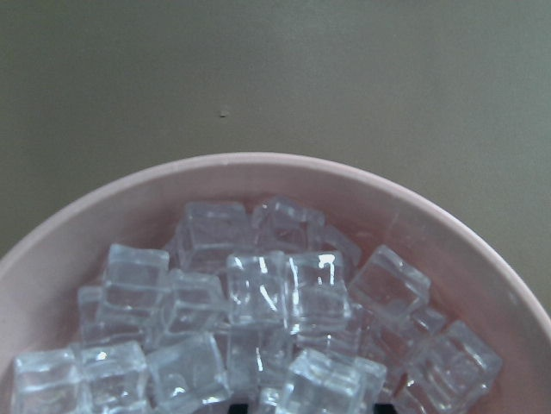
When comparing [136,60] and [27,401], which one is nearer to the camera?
[27,401]

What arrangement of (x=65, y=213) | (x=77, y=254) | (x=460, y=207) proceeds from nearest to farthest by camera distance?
1. (x=65, y=213)
2. (x=77, y=254)
3. (x=460, y=207)

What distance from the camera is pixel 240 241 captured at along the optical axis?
0.15 metres

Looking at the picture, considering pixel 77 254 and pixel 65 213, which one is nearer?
pixel 65 213

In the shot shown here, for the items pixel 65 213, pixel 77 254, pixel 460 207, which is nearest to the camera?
pixel 65 213

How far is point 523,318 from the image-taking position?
11.9 cm

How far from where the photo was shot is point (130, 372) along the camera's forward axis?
0.14 meters

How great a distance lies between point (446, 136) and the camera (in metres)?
0.22

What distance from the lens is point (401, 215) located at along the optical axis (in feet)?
0.42

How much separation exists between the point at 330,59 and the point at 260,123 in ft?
0.18

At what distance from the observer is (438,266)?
0.14 m

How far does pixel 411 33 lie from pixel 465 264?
0.15 metres

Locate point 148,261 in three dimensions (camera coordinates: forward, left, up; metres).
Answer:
(0.150, 0.048, -0.021)

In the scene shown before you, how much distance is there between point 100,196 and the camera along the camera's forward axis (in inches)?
4.61

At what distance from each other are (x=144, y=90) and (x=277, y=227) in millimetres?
124

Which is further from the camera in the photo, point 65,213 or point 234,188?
point 234,188

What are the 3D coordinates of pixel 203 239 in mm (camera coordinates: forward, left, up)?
(149, 27, -13)

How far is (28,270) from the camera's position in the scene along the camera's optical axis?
0.405 ft

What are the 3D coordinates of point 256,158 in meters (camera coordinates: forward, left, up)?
(0.118, 0.006, 0.014)

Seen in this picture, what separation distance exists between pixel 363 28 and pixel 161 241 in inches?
6.38

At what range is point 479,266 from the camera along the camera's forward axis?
0.399ft

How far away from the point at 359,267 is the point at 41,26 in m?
0.22

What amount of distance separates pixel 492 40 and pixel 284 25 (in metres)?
0.12
